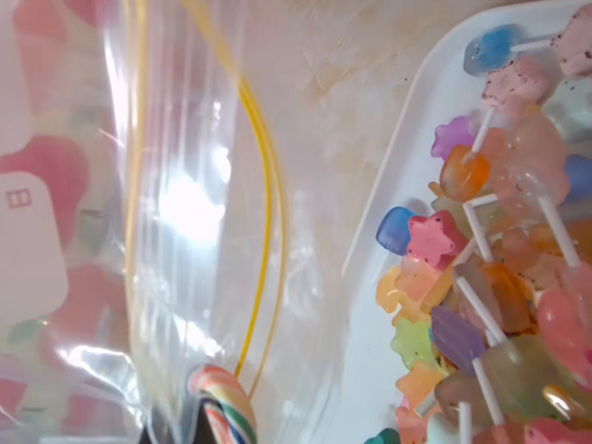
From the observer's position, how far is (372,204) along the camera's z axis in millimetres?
276

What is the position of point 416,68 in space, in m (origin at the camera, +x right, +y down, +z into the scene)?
(0.064, -0.082, 0.271)

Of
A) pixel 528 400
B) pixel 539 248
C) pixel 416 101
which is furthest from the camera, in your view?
pixel 416 101

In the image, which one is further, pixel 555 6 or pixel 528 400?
pixel 555 6

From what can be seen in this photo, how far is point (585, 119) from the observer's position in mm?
188

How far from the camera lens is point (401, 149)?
0.266 metres

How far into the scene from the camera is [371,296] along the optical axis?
260mm

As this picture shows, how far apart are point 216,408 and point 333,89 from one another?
10.72 inches

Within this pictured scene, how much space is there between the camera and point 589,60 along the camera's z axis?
0.637ft

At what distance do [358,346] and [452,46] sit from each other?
153 millimetres

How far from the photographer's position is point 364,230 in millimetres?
276

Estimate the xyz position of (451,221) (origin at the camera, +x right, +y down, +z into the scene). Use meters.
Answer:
(0.063, -0.002, 0.221)

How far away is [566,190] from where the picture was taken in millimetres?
182

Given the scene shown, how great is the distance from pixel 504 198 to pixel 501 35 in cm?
7.3

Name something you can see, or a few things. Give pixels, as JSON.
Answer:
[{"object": "ziploc bag", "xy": [8, 231]}]

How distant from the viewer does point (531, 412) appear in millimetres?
150

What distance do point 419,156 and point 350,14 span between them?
0.452 ft

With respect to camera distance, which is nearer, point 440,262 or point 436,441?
point 436,441
